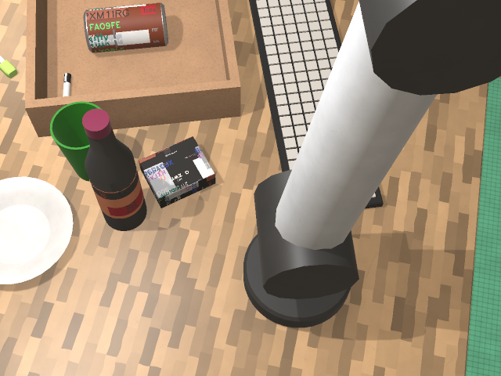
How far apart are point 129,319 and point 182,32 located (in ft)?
1.559

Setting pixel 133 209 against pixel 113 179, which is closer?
pixel 113 179

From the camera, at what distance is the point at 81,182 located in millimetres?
1012

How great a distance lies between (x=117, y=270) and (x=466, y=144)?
536 mm

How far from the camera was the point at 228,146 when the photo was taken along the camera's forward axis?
1.043 m

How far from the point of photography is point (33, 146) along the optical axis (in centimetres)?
103.9

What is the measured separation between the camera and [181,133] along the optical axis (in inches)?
41.43

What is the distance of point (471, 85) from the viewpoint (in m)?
0.484

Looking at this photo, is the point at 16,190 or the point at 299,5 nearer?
the point at 16,190

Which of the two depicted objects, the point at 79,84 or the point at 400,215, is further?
the point at 79,84

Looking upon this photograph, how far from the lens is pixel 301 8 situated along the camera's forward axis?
1147 mm

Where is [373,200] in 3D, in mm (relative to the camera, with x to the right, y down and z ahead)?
(171, 17, 989)

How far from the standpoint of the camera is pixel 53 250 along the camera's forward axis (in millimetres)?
948

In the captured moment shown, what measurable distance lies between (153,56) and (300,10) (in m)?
0.248

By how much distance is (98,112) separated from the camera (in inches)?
31.17

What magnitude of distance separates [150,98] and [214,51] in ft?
0.572

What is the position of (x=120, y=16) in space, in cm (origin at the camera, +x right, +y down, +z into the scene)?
(-19.5, -25.7, 106.7)
